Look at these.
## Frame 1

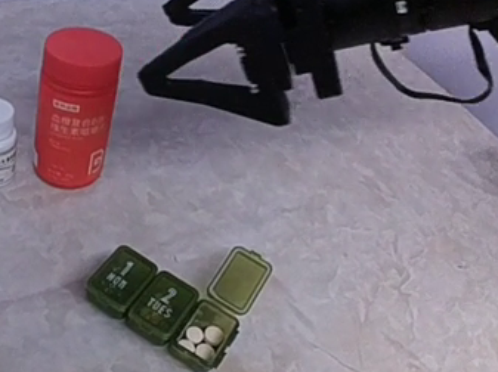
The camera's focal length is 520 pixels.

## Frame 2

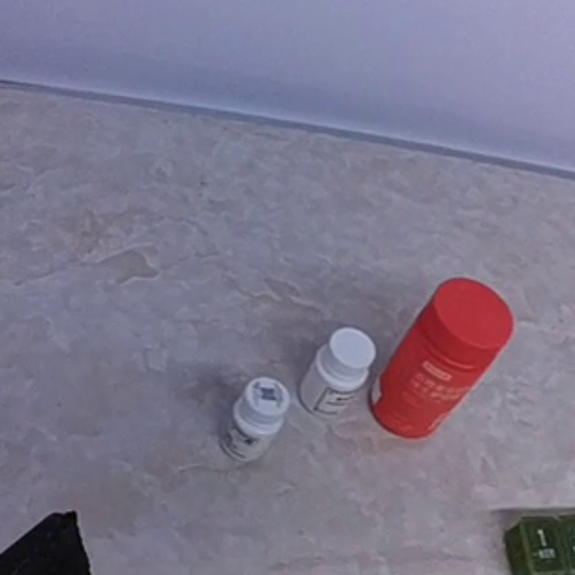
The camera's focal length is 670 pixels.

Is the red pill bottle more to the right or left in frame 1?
left

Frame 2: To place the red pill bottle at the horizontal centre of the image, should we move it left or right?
left

